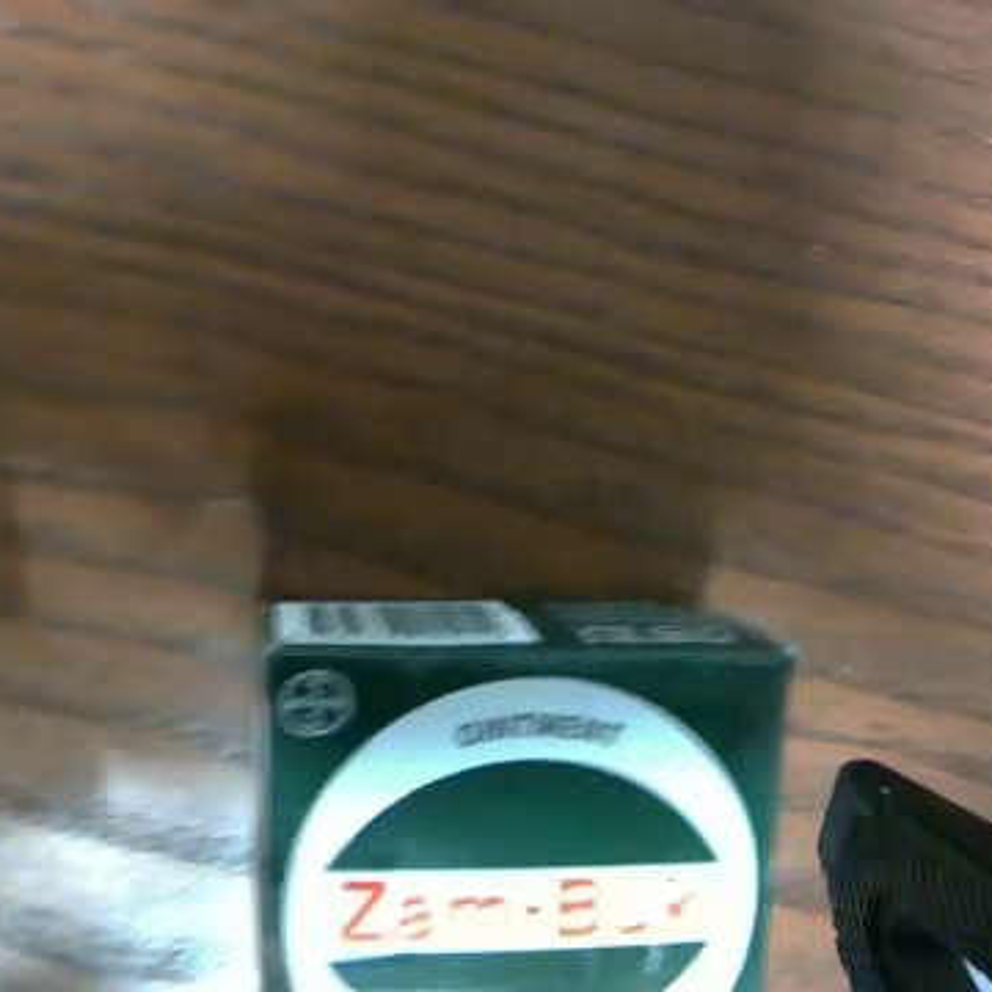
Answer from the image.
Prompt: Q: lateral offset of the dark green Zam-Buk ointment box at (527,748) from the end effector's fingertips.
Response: Right: 1.8 centimeters

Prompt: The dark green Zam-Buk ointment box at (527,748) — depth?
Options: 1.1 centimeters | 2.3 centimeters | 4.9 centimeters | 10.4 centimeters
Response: 10.4 centimeters

